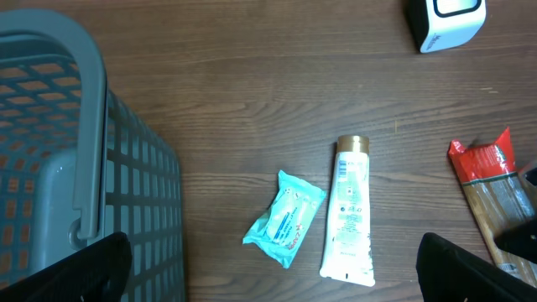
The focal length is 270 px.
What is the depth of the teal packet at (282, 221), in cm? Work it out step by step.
True span ≈ 12.2 cm
Opposite edges: (266, 253), (304, 181)
Span in pixels = √((304 − 266)² + (253 − 181)²) = 81 px
Depth = focal length × true span ÷ span in pixels = 270 × 12.2 ÷ 81 = 40.7 cm
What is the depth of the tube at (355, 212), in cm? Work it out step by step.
True span ≈ 21.2 cm
Opposite edges: (346, 281), (365, 137)
Span in pixels = √((365 − 346)² + (281 − 137)²) = 145 px
Depth = focal length × true span ÷ span in pixels = 270 × 21.2 ÷ 145 = 39.5 cm
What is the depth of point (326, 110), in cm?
46.4
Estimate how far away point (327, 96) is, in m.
0.469
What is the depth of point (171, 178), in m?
0.381
